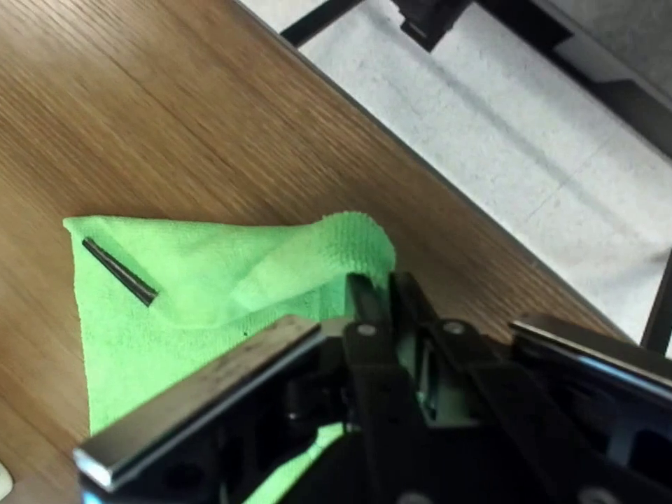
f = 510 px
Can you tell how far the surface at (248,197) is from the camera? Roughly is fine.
Approx. 25 centimeters
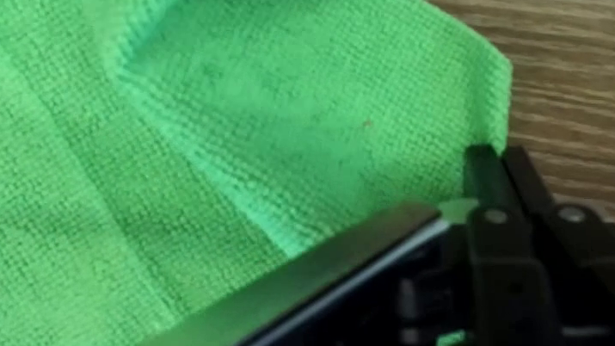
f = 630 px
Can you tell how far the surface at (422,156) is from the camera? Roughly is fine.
Approx. 17 centimeters
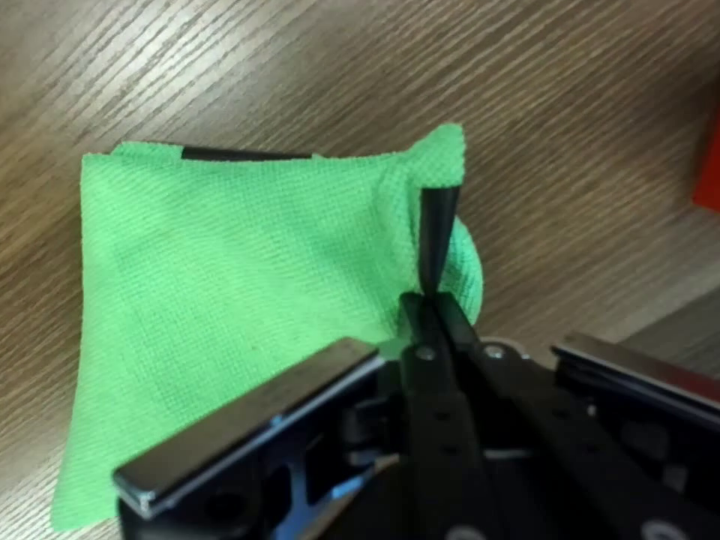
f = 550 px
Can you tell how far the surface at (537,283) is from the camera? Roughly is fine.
Approx. 22 centimeters
